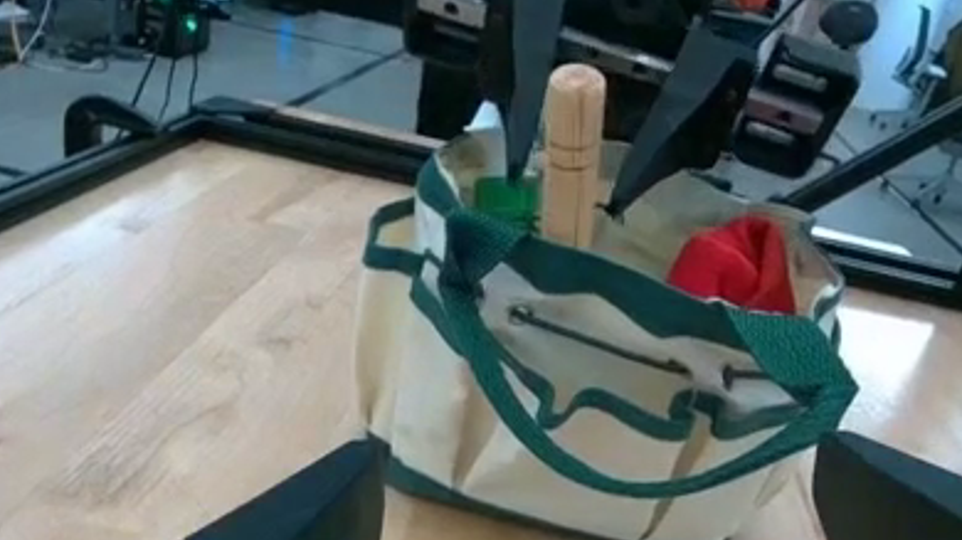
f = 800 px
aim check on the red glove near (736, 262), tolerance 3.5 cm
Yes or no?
no
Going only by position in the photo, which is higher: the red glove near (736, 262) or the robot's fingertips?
the red glove near (736, 262)
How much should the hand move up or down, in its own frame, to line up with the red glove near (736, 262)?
down: 2.5 cm
